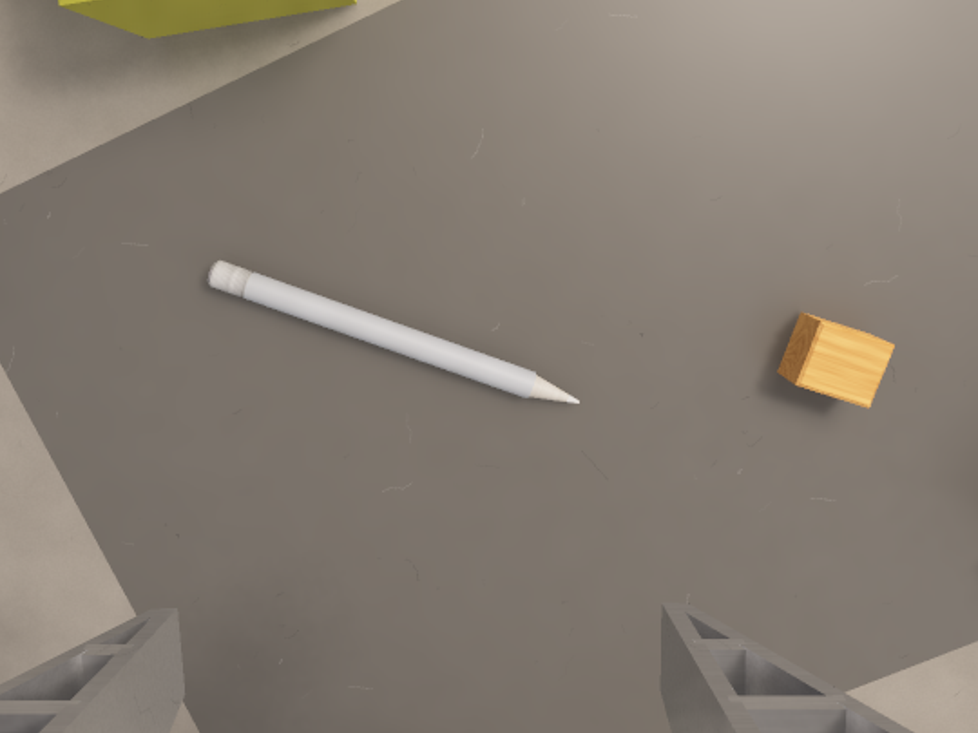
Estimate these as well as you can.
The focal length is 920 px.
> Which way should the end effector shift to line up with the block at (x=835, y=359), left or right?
Right
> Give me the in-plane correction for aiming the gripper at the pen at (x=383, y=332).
Left by 1.9 cm and up by 1.9 cm
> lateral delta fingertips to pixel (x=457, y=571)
Right by 0.3 cm
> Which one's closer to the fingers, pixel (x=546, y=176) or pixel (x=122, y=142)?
Pixel (x=546, y=176)
